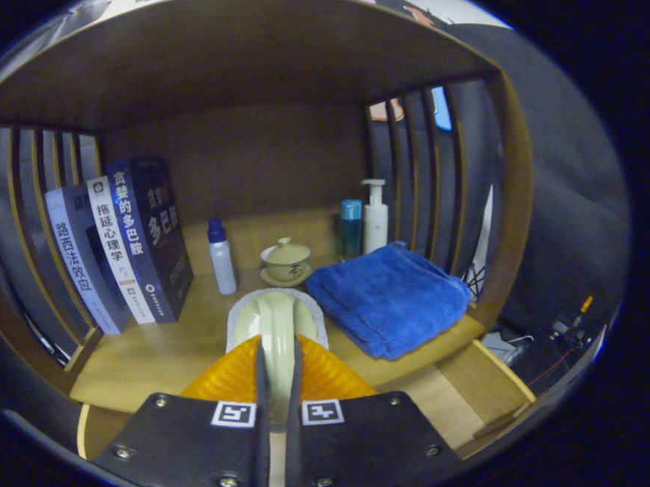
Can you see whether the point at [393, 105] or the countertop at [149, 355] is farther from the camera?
The point at [393, 105]
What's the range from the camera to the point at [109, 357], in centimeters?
18.7 centimeters
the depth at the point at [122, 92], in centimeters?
15.9 centimeters
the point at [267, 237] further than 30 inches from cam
No
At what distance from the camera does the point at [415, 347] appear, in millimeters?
240 millimeters
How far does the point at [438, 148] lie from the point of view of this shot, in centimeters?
31.7 centimeters
